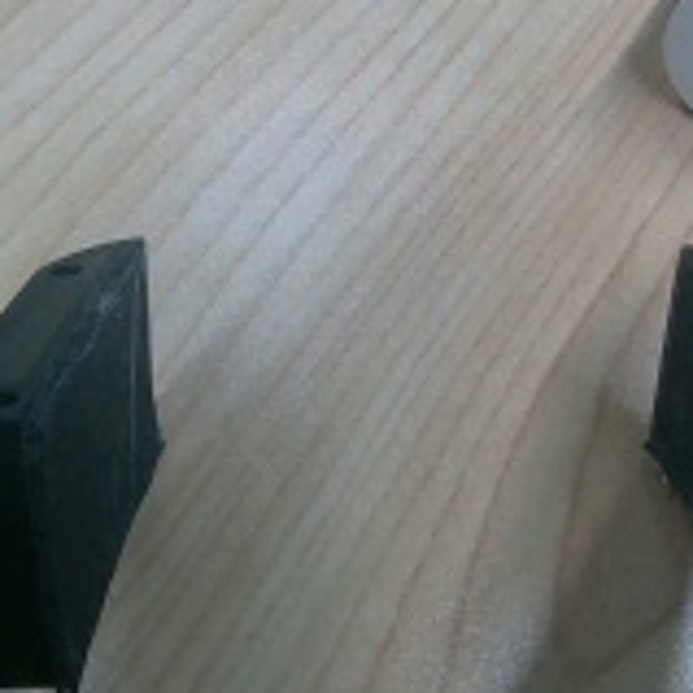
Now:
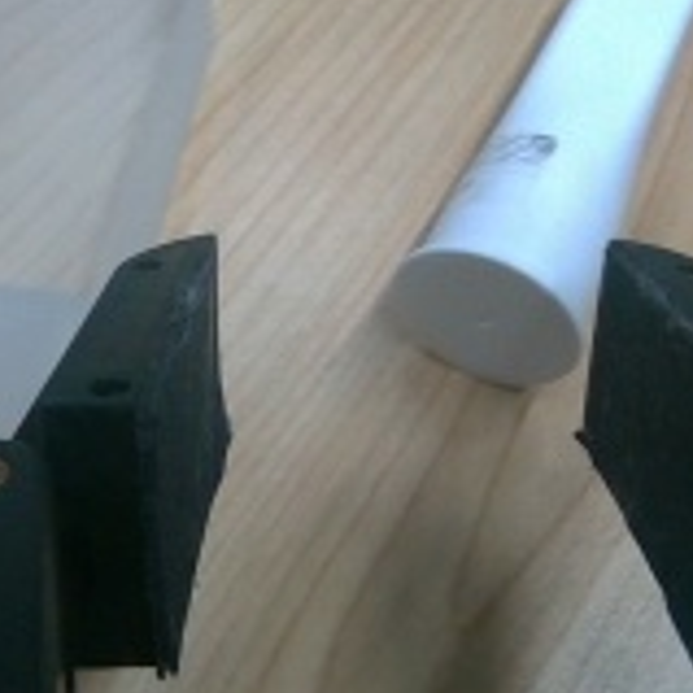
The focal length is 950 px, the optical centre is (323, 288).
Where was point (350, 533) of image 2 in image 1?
[612, 281]
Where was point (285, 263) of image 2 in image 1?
[519, 14]
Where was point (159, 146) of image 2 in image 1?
out of view
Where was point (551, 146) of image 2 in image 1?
out of view
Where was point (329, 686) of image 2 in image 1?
[600, 425]
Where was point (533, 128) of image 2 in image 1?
out of view
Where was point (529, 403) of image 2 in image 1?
out of view
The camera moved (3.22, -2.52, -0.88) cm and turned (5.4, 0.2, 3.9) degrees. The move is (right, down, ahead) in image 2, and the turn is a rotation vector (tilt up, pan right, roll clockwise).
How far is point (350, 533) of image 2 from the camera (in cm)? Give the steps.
Match in image 1: (612, 281)
Lens distortion: small
Without the rotation = (612, 281) rotated by (-5.4, -0.2, -3.9) degrees = (611, 351)
Shift in x = 611 − 350 = 261 px
Pixels from centre = 611 − 323 = 288 px
Depth = (focal length × move right − pixels from centre × move ahead) ÷ shift = (950 × 3.22 − 288 × (-0.88)) ÷ 261 = (3059 − (-253.44)) ÷ 261 = 3312.44 ÷ 261 = 12.7 cm
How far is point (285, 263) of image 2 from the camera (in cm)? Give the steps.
Match in image 1: (519, 14)
Lens distortion: small
Without the rotation = (519, 14) rotated by (-5.4, -0.2, -3.9) degrees = (495, 97)
Shift in x = 495 − 285 = 210 px
Pixels from centre = 495 − 323 = 172 px
Depth = (focal length × move right − pixels from centre × move ahead) ÷ shift = (950 × 3.22 − 172 × (-0.88)) ÷ 210 = (3059 − (-151.36)) ÷ 210 = 3210.36 ÷ 210 = 15.3 cm
